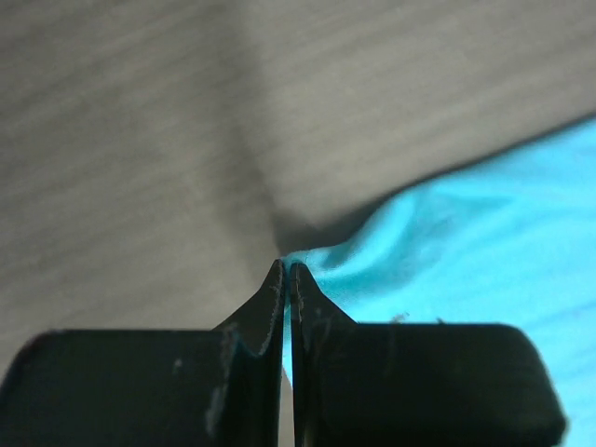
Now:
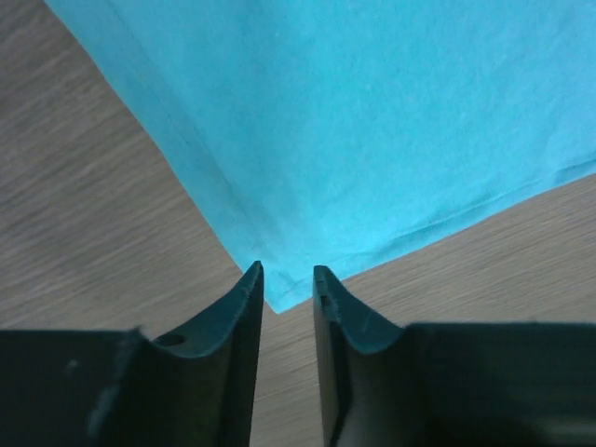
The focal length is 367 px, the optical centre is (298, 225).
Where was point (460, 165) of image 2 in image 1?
hidden
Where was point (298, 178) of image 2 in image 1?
hidden
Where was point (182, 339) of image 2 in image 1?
on the gripper
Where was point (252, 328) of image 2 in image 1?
on the gripper
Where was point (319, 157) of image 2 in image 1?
hidden
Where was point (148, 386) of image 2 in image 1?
on the gripper
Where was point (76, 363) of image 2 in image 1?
on the gripper
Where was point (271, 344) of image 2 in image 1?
out of view
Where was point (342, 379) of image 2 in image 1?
on the gripper
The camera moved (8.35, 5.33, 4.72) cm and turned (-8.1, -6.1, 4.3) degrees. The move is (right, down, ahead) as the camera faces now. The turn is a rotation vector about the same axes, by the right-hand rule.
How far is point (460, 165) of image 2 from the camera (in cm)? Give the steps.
Match in image 1: hidden, so can't triangulate
Depth ≈ 16.3 cm
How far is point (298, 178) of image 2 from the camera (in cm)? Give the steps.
Match in image 1: hidden, so can't triangulate
Depth ≈ 16.2 cm
